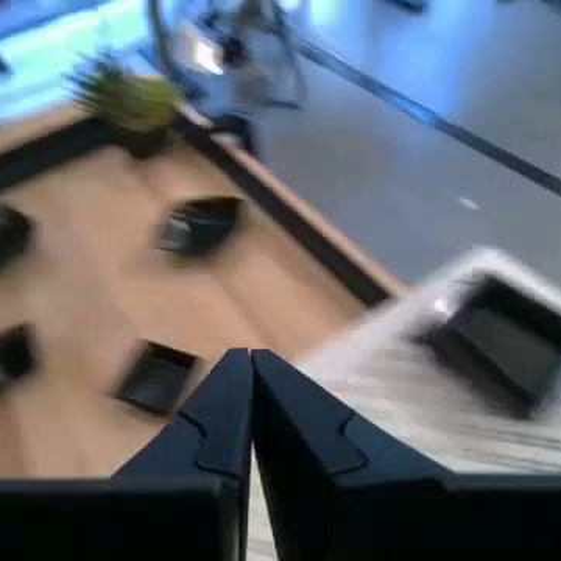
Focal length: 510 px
**From the wrist camera view, is the square black plate near (155, 382) on the gripper's left side? Write 1 for yes and 0 for no.**
1

**Would the gripper still be short of the square black plate near (155, 382) after advancing 53 centimeters in the direction it points? Write 1 for yes and 0 for no.**
0

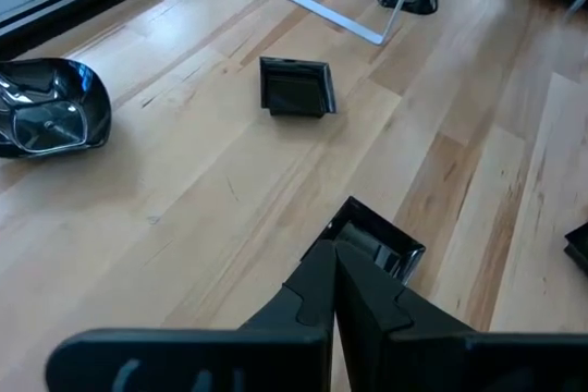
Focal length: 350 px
**From the wrist camera view, is the glossy rounded plate near (32, 102) on the gripper's left side? Write 1 for yes and 0 for no.**
1

**Would the gripper still be short of the glossy rounded plate near (32, 102) after advancing 9 centimeters in the direction it points? Write 1 for yes and 0 for no.**
1

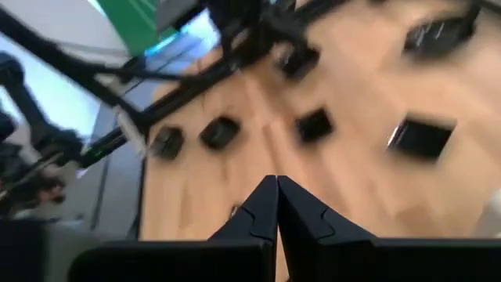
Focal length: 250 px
**From the wrist camera view, is the square-ish black plate near (419, 137) on the gripper's left side? Write 1 for yes and 0 for no.**
0

**Would the gripper still be short of the square-ish black plate near (419, 137) after advancing 41 centimeters in the direction it points? Write 1 for yes and 0 for no.**
0

